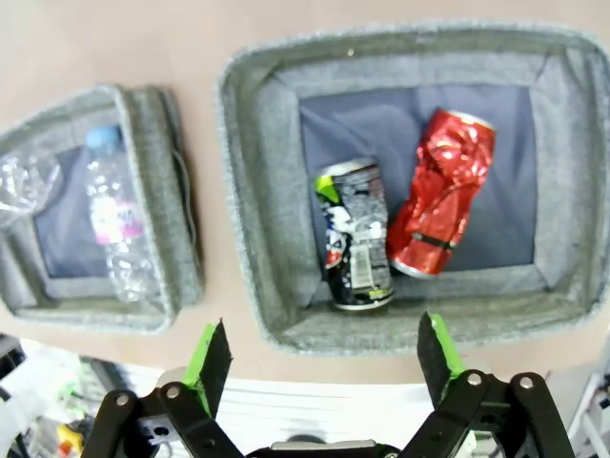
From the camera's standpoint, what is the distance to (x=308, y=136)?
0.925ft

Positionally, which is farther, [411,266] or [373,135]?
[373,135]

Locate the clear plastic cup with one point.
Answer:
[24, 182]

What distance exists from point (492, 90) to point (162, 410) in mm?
303

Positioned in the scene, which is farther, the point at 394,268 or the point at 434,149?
the point at 394,268

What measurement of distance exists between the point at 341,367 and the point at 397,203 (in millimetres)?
180

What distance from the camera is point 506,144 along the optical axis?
0.834 ft

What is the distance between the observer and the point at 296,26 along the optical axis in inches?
10.32

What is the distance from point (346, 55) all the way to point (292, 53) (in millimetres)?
47

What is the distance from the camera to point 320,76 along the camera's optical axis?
257 mm

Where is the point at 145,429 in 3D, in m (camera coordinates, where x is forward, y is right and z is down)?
(0.086, -0.048, 0.057)

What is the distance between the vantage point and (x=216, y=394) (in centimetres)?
11.0

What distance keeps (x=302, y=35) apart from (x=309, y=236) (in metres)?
0.17

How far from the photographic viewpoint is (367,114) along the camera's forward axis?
26.9cm

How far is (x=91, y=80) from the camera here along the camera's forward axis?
0.31m

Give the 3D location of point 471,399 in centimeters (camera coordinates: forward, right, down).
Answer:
(8.4, 4.7, 4.6)

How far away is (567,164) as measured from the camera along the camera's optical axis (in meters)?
0.24

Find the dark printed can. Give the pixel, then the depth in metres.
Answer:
(355,234), 0.252 metres

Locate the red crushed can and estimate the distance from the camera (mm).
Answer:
[440,194], 242 mm

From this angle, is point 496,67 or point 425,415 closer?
point 496,67
